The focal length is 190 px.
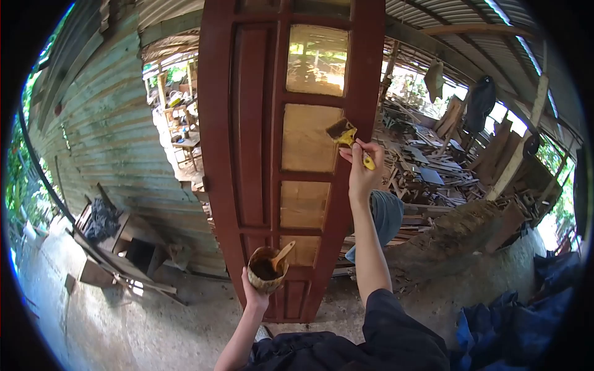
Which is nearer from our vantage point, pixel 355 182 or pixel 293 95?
pixel 355 182

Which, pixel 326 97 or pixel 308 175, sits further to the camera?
pixel 308 175

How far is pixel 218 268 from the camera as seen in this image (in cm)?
157.1

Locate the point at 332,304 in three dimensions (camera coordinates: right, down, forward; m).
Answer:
(0.304, 0.999, 1.448)

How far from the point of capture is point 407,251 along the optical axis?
123.1 cm

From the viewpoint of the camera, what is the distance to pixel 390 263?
130.4 centimetres

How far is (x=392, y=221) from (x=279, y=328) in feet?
3.935

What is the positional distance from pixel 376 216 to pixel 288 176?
2.058 ft

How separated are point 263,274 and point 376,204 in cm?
70.6

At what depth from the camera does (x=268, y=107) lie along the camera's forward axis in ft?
1.648

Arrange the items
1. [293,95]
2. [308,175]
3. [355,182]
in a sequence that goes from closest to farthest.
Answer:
1. [355,182]
2. [293,95]
3. [308,175]

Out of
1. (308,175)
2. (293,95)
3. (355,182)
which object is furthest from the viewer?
(308,175)

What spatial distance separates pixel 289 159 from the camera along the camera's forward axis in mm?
613

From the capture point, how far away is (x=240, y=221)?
716 millimetres

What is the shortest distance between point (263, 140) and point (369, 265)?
1.495 feet

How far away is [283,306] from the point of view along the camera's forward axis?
1.103m

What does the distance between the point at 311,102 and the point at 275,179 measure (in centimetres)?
26.9

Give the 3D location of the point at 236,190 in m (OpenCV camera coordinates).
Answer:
(-0.212, -0.005, 0.640)

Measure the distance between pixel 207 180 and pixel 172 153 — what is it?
3593 millimetres

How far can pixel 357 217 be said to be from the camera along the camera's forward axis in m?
0.422

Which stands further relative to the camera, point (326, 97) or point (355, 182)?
point (326, 97)

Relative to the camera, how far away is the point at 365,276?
16.36 inches

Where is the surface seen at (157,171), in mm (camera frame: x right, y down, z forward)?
(-743, -108, 802)
